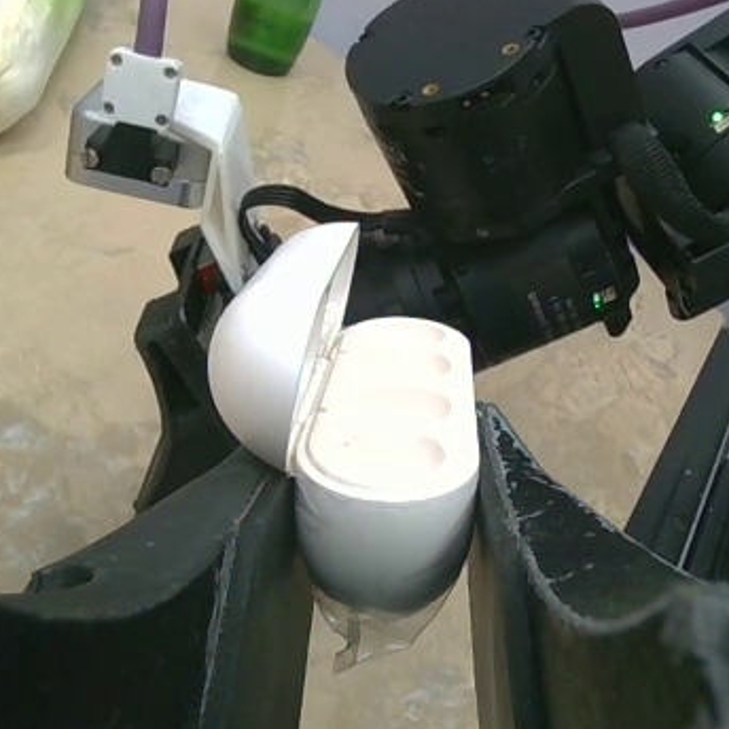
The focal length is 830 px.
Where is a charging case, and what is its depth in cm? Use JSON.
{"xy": [357, 407], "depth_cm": 11.7}
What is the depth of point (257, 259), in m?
0.267
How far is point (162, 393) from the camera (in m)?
0.252
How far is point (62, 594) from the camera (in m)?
0.063
